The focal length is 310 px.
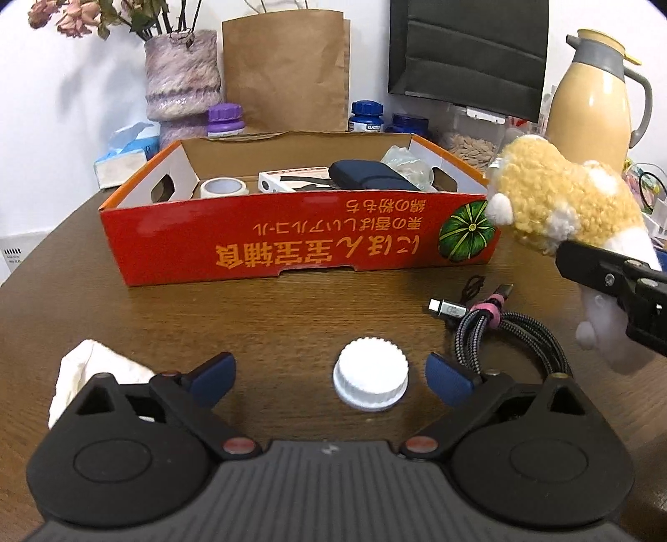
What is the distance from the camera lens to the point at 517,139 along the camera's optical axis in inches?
4.93

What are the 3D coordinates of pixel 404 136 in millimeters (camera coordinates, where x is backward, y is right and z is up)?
(-396, 103, 199)

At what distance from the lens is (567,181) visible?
0.356 ft

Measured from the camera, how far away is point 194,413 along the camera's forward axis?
0.227 feet

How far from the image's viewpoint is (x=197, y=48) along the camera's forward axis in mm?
346

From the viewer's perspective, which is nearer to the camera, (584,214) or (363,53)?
(584,214)

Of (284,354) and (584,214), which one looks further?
(284,354)

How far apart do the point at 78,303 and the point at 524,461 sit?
298 mm

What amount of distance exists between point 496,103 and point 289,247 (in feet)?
1.423

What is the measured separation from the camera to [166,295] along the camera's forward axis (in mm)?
215

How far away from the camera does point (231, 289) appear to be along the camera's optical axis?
0.224m

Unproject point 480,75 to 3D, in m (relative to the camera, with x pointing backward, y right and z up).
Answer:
(-0.373, 0.235, 0.320)

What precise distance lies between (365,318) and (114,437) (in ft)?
0.563

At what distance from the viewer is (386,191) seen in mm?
203

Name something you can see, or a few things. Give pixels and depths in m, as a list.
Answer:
- small ribbed white cup [370,380]: 0.150 m

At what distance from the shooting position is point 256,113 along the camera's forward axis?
0.454m

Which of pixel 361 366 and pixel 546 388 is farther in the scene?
pixel 361 366

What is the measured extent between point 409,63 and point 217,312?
42.7 cm
